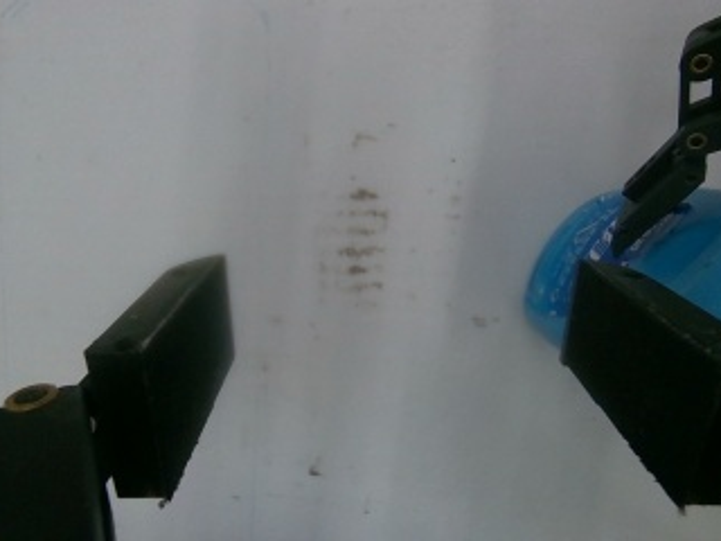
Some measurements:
Work out which of point (634,474) and point (64,402) is closer to the camera. -> point (64,402)
What is the depth value of point (708,422), in cm? A rough figure will do. -> 7
Tell me the distance between point (683,244) and point (708,422). Measure in cm. A rough figure will do. -> 11
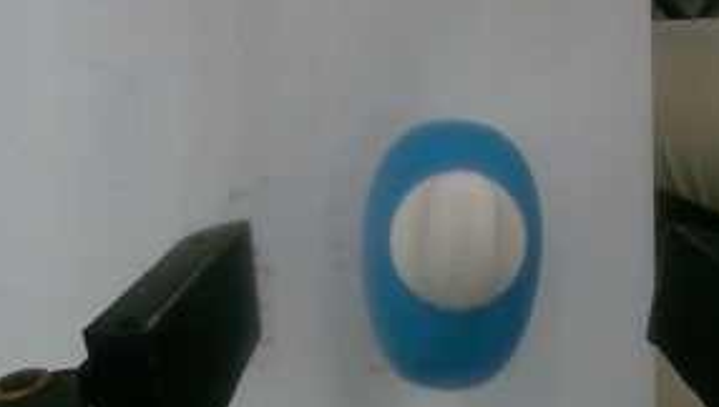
Work out which of point (31,327) and the white cap at (458,239) is closer to the camera. -> white cap at (458,239)
What is the depth value of point (463,144), in cm? A rough figure will do. -> 15
Tell me the distance between the white cap at (458,239) and point (31,327). Measure in cm. A rough figure will do. -> 32
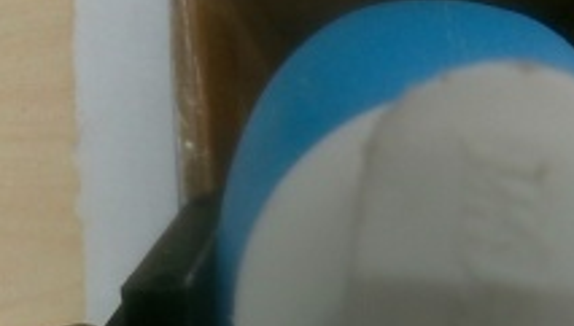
Work out which of point (424,181) and point (1,233) is closer to the camera. -> point (424,181)
What is the depth value of the blue bottle at (454,276), in cm? A rough figure will do. -> 6
Tell me the distance between the blue bottle at (454,276) and point (1,233). Measure in cm. A rough figure will do. -> 30
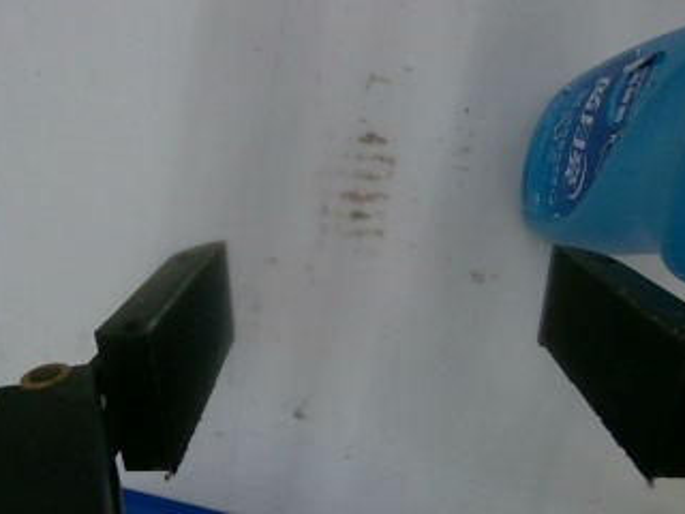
Work out which of point (73,285) and the bottle at (668,150) is closer to the camera. -> bottle at (668,150)
What is the depth value of the sheet at (101,161), in cm? A rough figure will do. -> 29
Tell me the distance between point (33,414) and the bottle at (668,150). Measure in cm. A rough figure will do. -> 16
